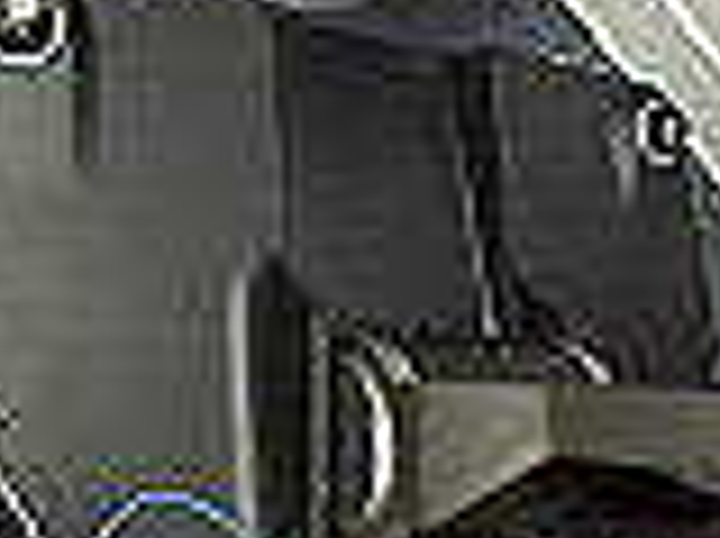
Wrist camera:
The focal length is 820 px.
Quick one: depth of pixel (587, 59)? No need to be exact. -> Somewhere near 45 inches.
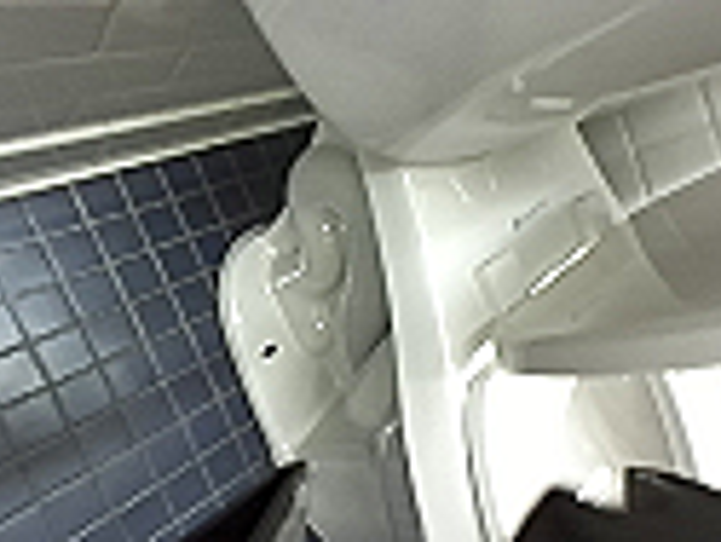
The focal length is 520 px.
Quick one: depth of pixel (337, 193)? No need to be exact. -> Somewhere near 22 inches.
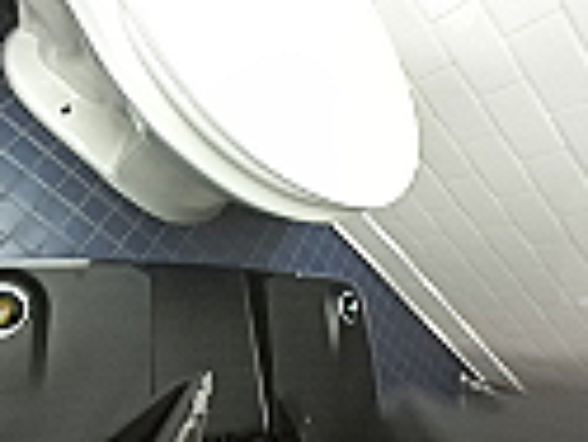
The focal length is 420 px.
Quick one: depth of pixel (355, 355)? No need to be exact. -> Somewhere near 30 inches.
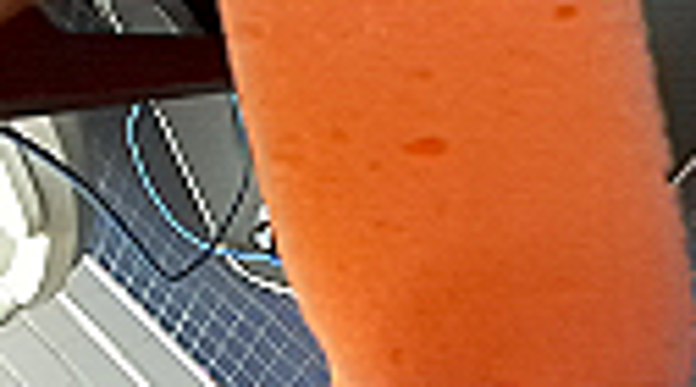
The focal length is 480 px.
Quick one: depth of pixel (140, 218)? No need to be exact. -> Somewhere near 41 inches.
